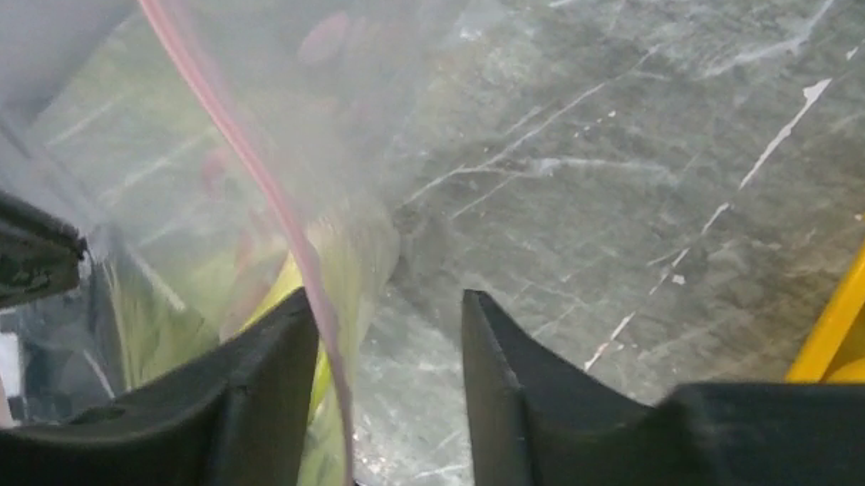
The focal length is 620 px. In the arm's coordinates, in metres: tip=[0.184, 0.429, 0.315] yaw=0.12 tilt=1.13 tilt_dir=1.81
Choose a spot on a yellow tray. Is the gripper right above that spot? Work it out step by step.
Yellow tray: pixel (851, 334)
Where the gripper would land: (515, 351)
Gap right in the picture ~ 0.206 m
Gap up in the picture ~ 0.006 m
Picture right, in the arm's axes = (cos(yaw), sin(yaw)) = (cos(0.12), sin(0.12)) = (0.993, 0.120)
Picture up, in the arm's axes = (-sin(yaw), cos(yaw)) = (-0.120, 0.993)
Move = gap right * picture right + gap up * picture up = 0.206 * (0.993, 0.120) + 0.006 * (-0.120, 0.993) = (0.204, 0.031) m
New position = tip + move = (0.184, 0.429) + (0.204, 0.031) = (0.388, 0.460) m
Length of the move = sqrt(0.204**2 + 0.031**2) = 0.206 m
Lined up (within 0.02 m)? 0.206 >= 0.02, so no
